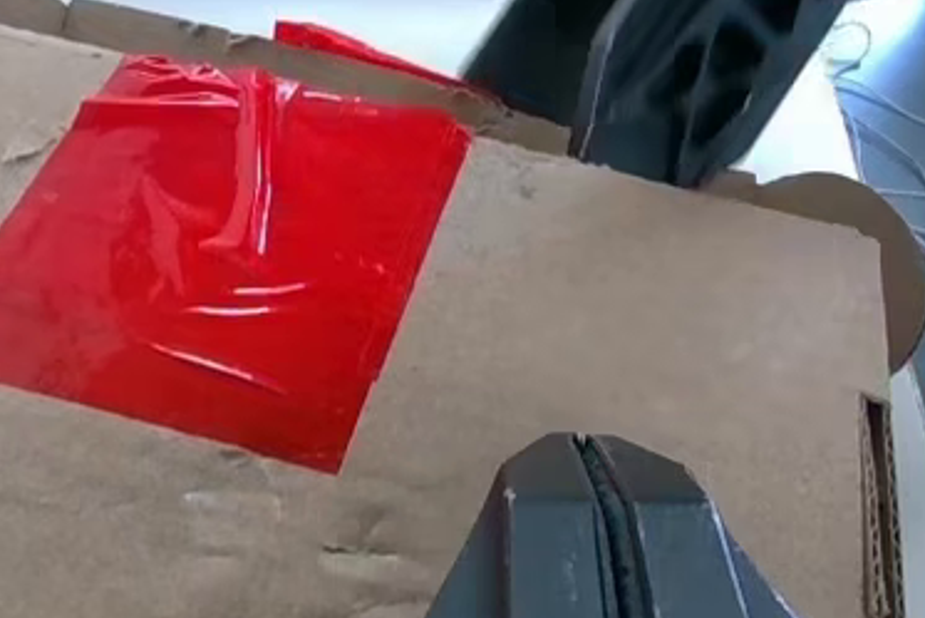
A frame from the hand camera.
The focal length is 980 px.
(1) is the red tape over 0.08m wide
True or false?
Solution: false
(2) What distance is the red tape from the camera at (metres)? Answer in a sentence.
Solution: The camera is separated from the red tape by 0.117m.
